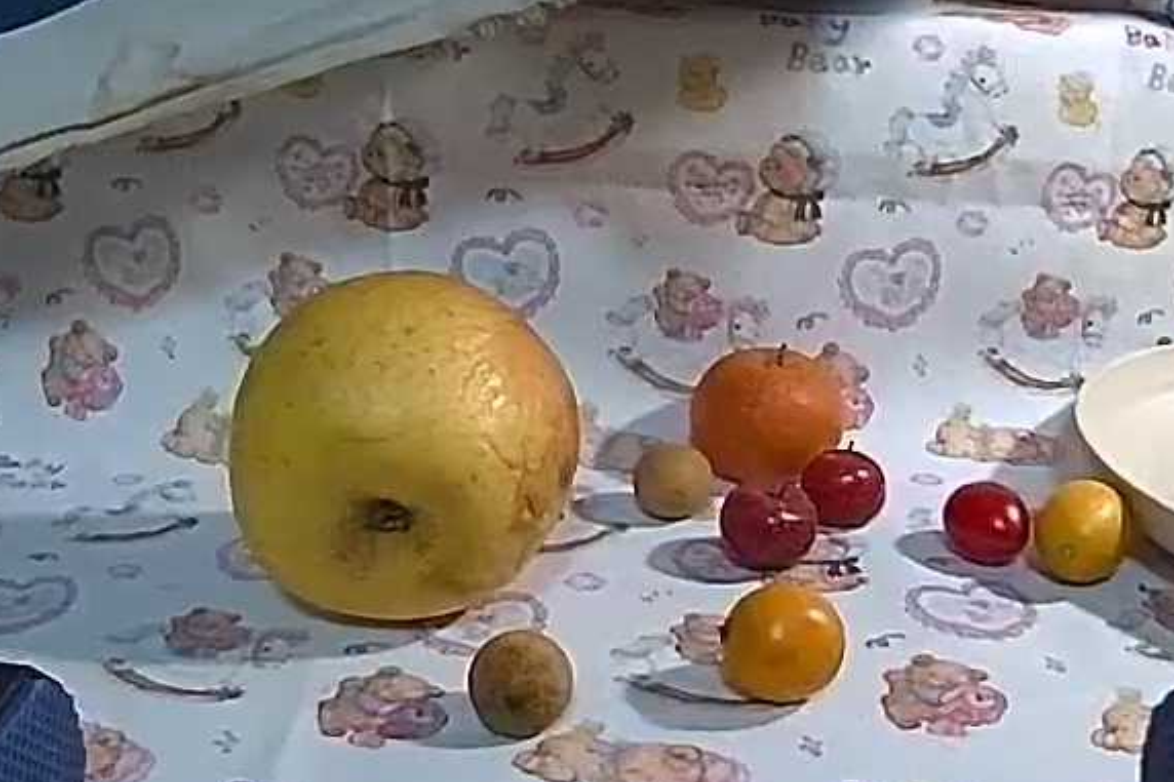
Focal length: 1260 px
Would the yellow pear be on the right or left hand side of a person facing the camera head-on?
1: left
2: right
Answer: 2
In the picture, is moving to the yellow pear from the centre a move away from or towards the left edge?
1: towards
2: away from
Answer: 1
